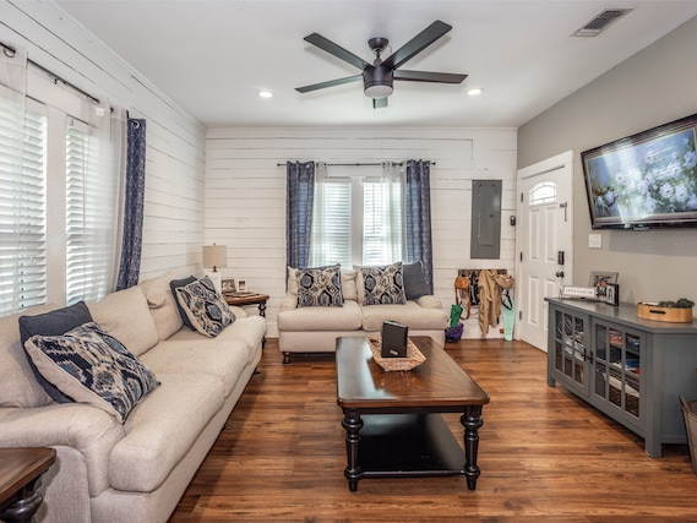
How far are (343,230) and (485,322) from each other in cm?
213

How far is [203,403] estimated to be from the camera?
2037mm

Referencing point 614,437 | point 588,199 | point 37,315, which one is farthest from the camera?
point 588,199

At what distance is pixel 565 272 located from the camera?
13.2ft

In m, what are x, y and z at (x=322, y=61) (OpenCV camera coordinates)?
(-0.20, -1.60, 3.27)

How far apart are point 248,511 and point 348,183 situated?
395 centimetres

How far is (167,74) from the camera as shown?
3554 millimetres

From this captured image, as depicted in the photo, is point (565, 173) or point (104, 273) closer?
point (104, 273)

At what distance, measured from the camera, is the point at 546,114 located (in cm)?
434

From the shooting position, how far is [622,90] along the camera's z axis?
3175 mm

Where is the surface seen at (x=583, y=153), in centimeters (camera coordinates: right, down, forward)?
(202, -92, 341)

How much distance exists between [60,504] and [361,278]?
3549 mm

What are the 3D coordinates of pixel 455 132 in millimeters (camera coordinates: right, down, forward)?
(1359, -1635, 5115)

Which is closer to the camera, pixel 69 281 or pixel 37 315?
pixel 37 315

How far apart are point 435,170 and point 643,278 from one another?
2.76 m

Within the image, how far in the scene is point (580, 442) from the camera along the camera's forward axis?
2.50 meters

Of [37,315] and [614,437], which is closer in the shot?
[37,315]

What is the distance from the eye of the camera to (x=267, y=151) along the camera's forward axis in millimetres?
5216

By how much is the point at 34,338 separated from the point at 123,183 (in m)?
1.71

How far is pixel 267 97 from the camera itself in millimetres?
4062

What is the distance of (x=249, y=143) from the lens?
522cm

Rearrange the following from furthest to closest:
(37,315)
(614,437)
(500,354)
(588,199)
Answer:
(500,354) > (588,199) > (614,437) > (37,315)

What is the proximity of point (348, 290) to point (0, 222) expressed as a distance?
10.9 ft
